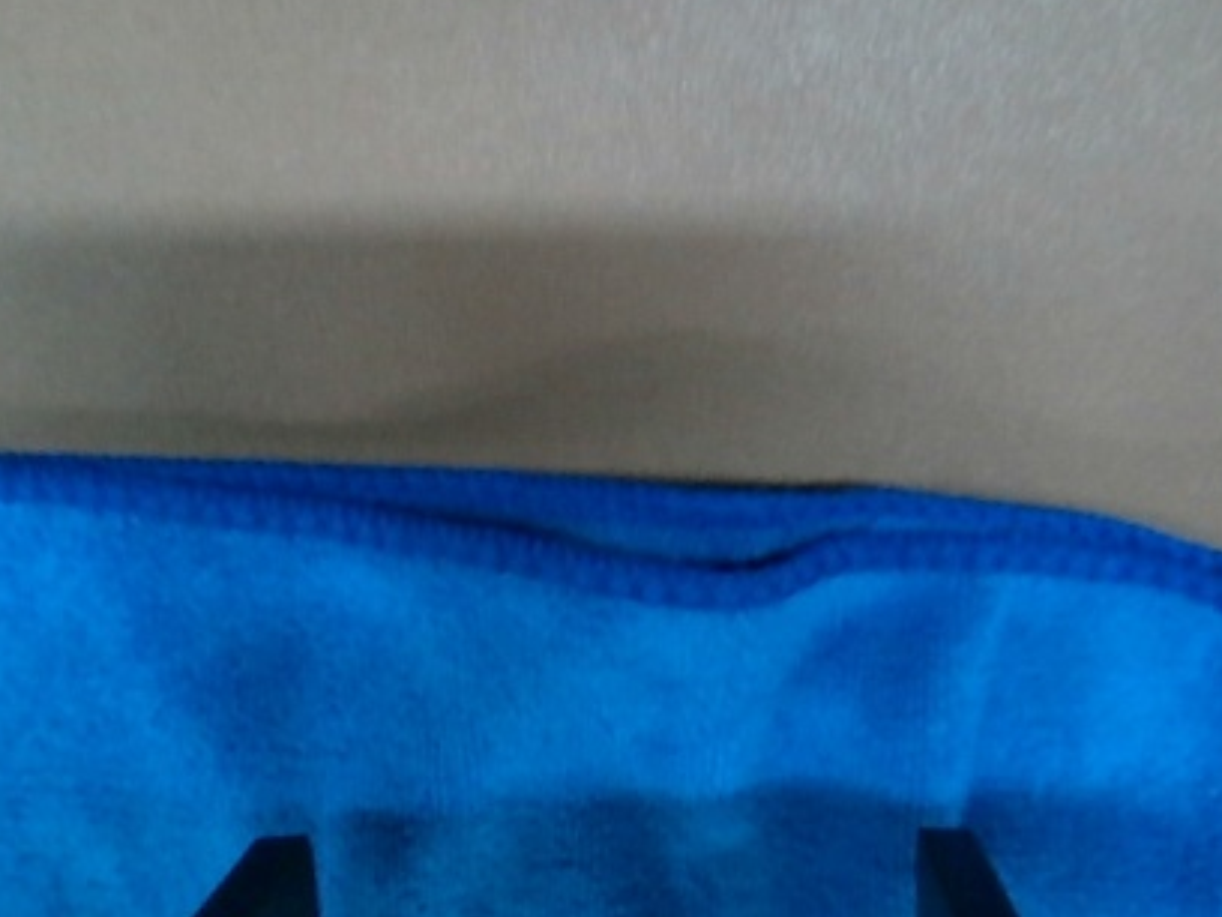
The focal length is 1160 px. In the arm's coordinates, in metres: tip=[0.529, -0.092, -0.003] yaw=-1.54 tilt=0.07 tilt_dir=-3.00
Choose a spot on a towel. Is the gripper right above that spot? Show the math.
Towel: at (609, 741)
Spot straight below the gripper: (616, 867)
Gap right in the picture ≈ 0.000 m
Gap up in the picture ≈ 0.023 m
Picture right, in the arm's axes = (cos(yaw), sin(yaw)) = (cos(-1.54), sin(-1.54)) = (0.031, -1.000)
Picture up, in the arm's axes = (-sin(yaw), cos(yaw)) = (1.000, 0.031)
Move = gap right · picture right + gap up · picture up = 0.000 · (0.031, -1.000) + 0.023 · (1.000, 0.031) = (0.023, 0.001) m
Target = tip + move = (0.529, -0.092) + (0.023, 0.001) = (0.552, -0.091) m
Length of the move = √(0.023² + 0.001²) = 0.023 m
Lined up (within 0.02 m)? 0.023 ≥ 0.02, so no
